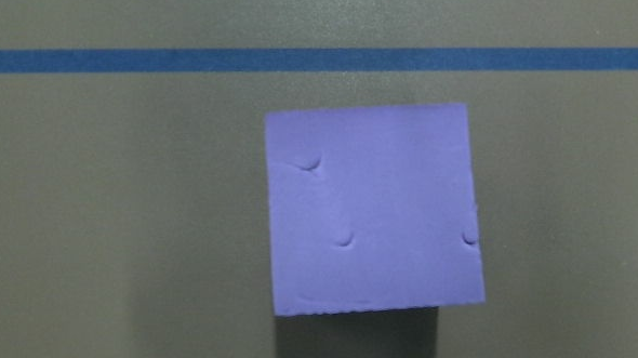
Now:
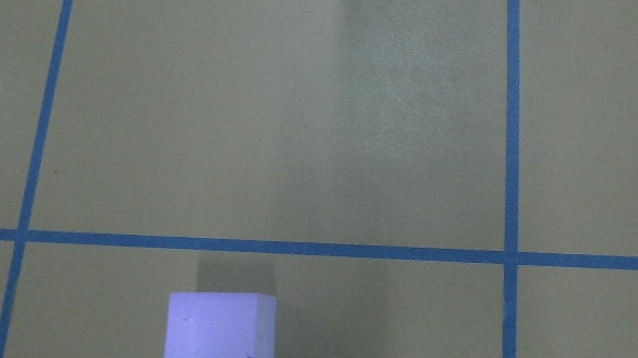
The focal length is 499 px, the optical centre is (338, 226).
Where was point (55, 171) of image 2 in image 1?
out of view
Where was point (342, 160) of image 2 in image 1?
out of view
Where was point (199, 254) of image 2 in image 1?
[268, 80]
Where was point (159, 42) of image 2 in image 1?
out of view
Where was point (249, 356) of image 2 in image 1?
[468, 240]
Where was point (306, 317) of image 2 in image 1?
[488, 183]
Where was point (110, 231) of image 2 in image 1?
[80, 46]
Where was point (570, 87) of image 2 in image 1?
out of view
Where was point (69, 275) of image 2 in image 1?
[2, 135]
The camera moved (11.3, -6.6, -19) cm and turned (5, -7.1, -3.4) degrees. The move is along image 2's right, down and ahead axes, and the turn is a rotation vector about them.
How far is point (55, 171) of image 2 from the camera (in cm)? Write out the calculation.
Same point in image 1: out of view, so can't triangulate
Depth by eye ≈ 42.9 cm
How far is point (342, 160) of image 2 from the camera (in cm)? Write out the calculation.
Same point in image 1: out of view, so can't triangulate
Depth by eye ≈ 40.9 cm
